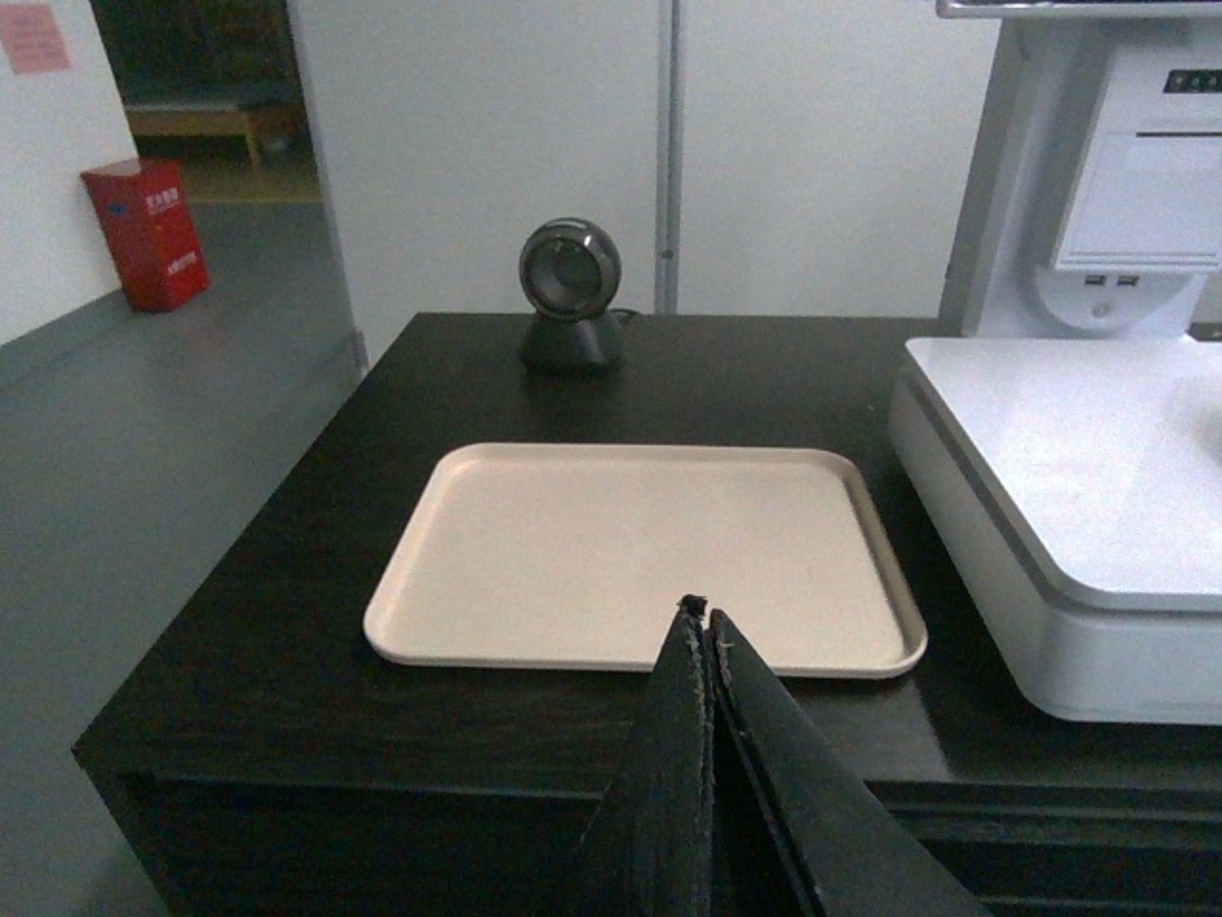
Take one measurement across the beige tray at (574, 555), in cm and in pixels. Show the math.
True size ≈ 30.0 cm
Endpoints: (396, 550), (896, 565)
Size in the image = sqrt((896 - 396)^2 + (565 - 550)^2) = 500 px
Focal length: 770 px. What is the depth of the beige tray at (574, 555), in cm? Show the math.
Distance = focal length * true size / size in the image = 770 * 30.0 / 500 = 46.2 cm
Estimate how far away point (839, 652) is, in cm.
40.2
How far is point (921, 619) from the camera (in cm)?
40.7
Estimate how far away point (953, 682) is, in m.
0.387
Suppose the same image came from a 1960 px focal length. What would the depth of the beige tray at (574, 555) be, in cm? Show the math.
Distance = focal length * true size / size in the image = 1960 * 30.0 / 500 = 117.6 cm
